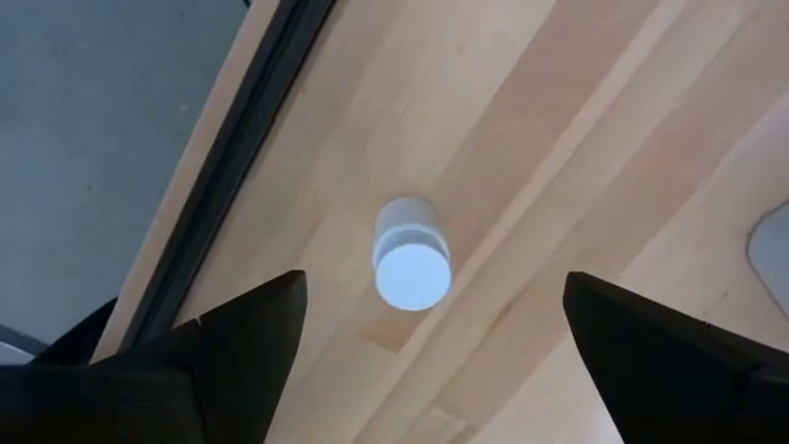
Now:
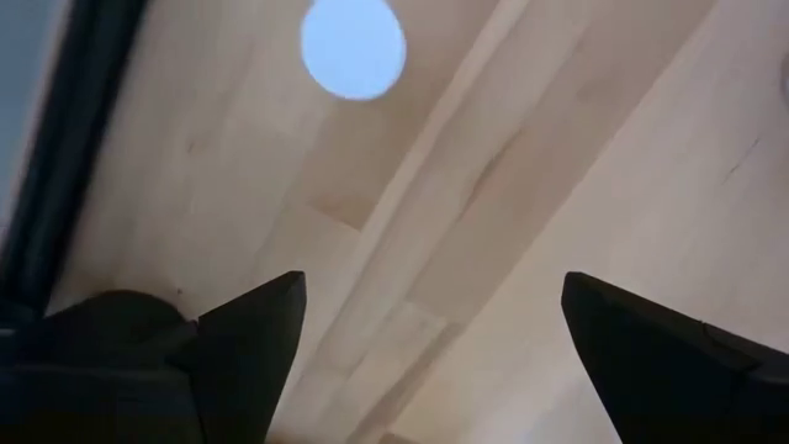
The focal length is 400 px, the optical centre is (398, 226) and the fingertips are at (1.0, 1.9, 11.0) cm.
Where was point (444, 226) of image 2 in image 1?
[467, 351]
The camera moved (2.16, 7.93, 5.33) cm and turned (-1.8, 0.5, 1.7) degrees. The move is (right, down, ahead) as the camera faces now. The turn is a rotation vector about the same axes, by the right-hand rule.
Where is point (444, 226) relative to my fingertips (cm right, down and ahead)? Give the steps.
Match in image 1: (467, 351)
Lens distortion: small
Without the rotation = (467, 351) rotated by (1.8, -0.5, -1.7) degrees = (466, 335)
Parallax in y = 335 - 226 = 109 px
Pixels from centre = 335 - 226 = 109 px
Depth = (focal length · move down - pixels from centre · move ahead) / parallax = (400 · 7.93 - 109 · 5.33) / 109 = (3172 - 580.97) / 109 = 2591.03 / 109 = 23.8 cm
Right of the camera = (x - centre x) · depth / focal length = (444 - 398) · 23.8 / 400 = 2.7 cm
Down from the camera = (y - centre y) · depth / focal length = (226 - 226) · 23.8 / 400 = 0.0 cm
From the fingertips = (right, down, depth) - fingertips = (2.7, 0.0, 23.8) - (1.0, 1.9, 11.0) = (1.7, -1.9, 12.8) cm
If I closed now, would that point be between the fingertips? no
